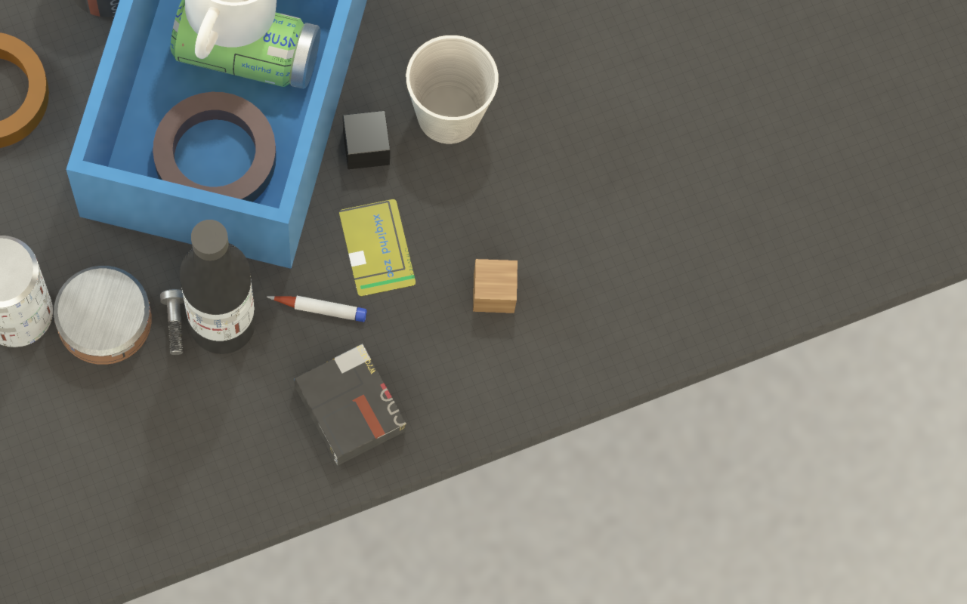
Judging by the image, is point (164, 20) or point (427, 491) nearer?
point (164, 20)

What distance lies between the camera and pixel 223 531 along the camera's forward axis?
224.8 centimetres

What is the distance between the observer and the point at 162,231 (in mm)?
2316

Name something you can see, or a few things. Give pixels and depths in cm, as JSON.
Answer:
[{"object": "cube", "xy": [495, 285], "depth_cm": 229.3}, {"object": "mug", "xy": [228, 22], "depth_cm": 227.3}]

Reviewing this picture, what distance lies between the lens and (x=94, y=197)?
7.453ft

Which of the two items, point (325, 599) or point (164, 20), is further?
point (325, 599)

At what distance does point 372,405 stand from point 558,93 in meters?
0.36

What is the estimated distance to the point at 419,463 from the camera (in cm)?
227.6

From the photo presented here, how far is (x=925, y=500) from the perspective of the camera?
316.0 centimetres

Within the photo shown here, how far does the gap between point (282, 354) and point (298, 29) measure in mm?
299

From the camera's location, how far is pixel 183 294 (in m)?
2.19

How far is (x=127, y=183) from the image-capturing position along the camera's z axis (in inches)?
87.33

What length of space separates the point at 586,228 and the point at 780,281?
18.6 centimetres

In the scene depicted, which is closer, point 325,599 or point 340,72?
point 340,72

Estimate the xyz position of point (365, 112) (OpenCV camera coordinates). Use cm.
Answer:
(-10.9, -17.4, 233.8)

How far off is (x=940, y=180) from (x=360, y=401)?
1.932ft

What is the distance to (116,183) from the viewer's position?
2221mm

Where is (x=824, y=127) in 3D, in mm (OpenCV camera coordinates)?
(321, -164, 2399)
